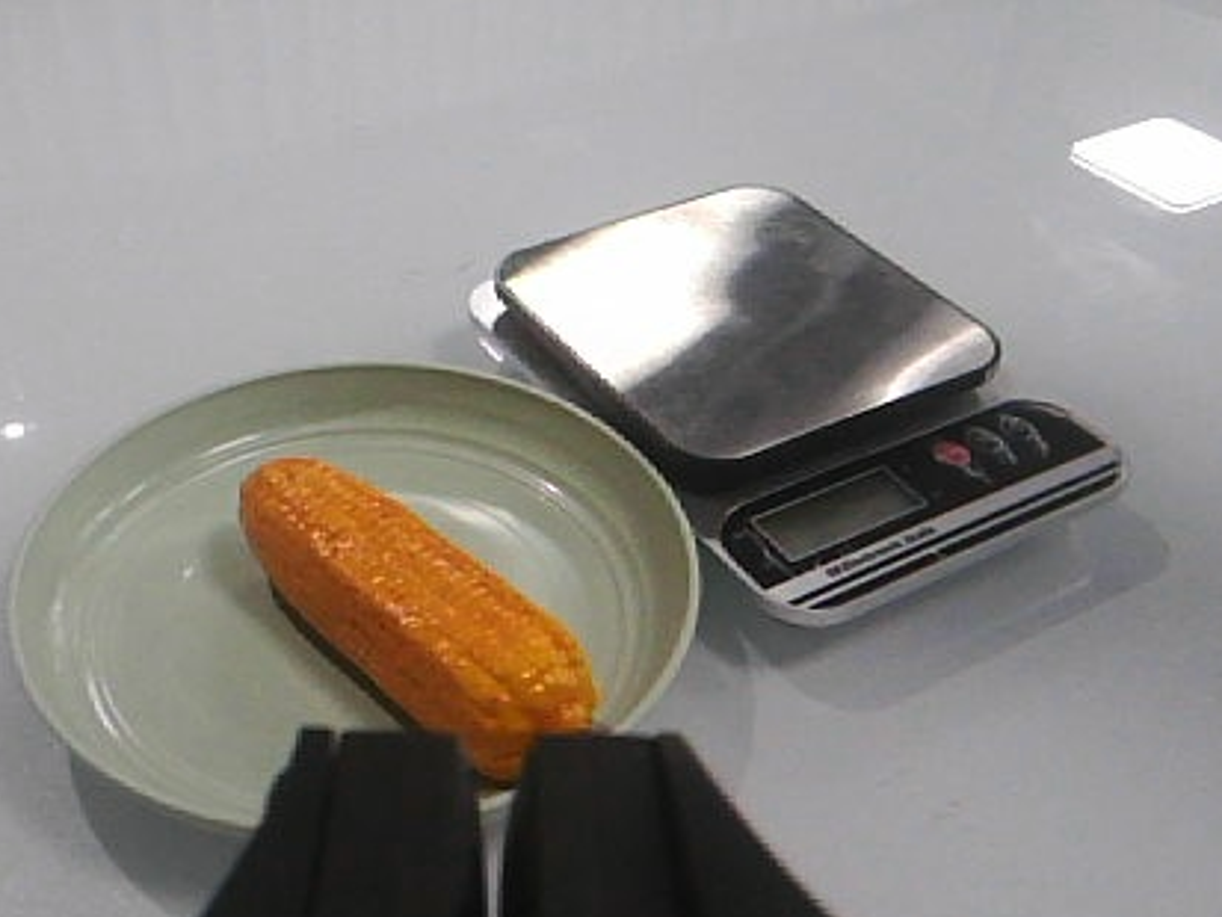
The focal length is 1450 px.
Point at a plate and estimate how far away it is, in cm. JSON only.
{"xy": [164, 664], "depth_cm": 41.7}
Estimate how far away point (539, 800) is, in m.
0.104
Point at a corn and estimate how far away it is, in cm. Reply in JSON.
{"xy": [415, 610], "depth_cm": 38.3}
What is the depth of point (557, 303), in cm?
51.1
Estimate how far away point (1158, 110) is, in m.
0.723
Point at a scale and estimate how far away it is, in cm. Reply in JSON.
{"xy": [776, 365], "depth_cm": 48.5}
